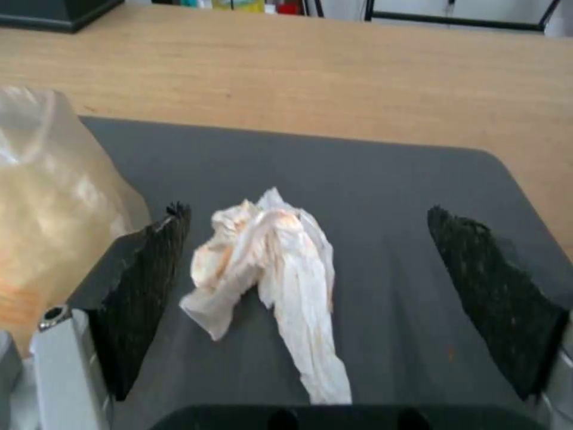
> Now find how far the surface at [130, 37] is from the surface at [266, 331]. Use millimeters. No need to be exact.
338mm
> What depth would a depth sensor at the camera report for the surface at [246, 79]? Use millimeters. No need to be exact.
272mm
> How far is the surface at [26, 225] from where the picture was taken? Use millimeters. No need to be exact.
95mm
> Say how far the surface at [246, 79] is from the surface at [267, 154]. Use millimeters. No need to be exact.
117mm
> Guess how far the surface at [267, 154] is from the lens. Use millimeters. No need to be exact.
180mm
